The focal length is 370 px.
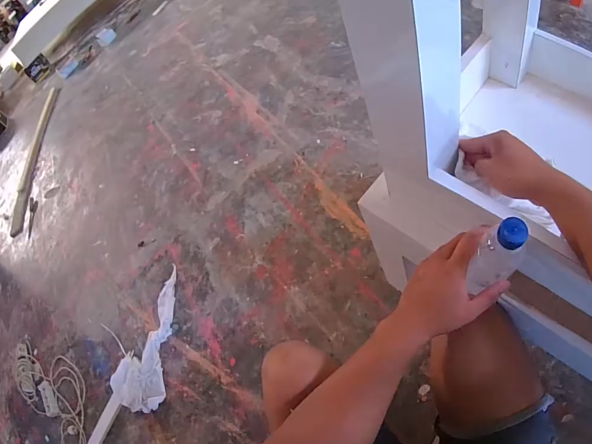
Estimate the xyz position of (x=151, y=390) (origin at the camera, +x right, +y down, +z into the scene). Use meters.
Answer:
(-0.501, 0.552, 1.055)

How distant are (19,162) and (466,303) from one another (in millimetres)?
3182

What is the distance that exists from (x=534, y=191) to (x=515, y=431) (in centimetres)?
33.4

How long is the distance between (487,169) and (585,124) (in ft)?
1.004

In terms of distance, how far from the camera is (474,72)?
55.6 centimetres

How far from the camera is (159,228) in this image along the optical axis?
137.0 centimetres

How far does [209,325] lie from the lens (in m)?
1.109

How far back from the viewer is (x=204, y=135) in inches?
60.23

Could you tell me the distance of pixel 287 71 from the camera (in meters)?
1.538

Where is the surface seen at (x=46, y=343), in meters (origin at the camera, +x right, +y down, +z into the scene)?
(-1.197, 0.554, 1.345)

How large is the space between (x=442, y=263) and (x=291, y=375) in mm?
246

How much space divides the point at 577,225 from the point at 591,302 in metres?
0.146

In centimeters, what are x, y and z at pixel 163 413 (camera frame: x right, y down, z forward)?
(-45.8, 61.7, 102.2)

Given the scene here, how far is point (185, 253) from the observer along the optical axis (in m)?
1.274

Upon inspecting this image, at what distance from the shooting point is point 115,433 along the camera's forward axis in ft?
3.355

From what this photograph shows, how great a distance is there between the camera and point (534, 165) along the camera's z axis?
1.133ft

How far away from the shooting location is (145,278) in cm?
129.9

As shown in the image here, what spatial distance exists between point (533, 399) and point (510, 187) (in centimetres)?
29.5
